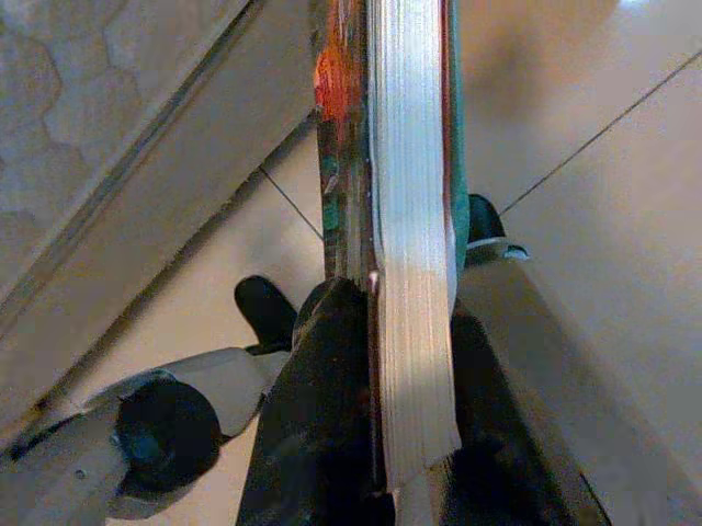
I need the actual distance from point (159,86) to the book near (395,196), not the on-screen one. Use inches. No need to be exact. 11 inches
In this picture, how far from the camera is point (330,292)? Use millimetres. 87 millimetres
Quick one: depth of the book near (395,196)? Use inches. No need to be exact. 3 inches
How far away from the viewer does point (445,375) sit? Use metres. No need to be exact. 0.07 metres
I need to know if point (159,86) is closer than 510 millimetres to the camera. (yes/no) yes
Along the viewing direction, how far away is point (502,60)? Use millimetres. 533 millimetres
